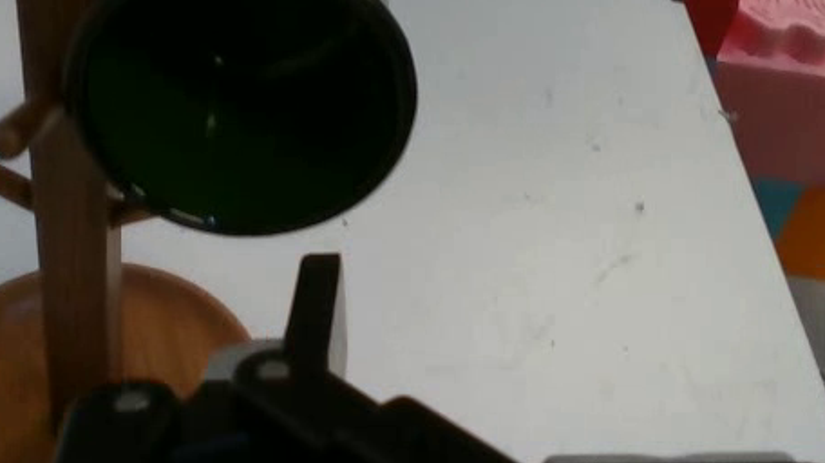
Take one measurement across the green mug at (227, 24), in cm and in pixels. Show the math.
Physical size: about 7.9 cm
Edge pixels: (101, 1), (412, 59)
Size in pixels = sqrt((412 - 101)^2 + (59 - 1)^2) = 316 px
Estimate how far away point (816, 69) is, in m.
1.161
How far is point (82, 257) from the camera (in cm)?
37.4
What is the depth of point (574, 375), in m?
0.515
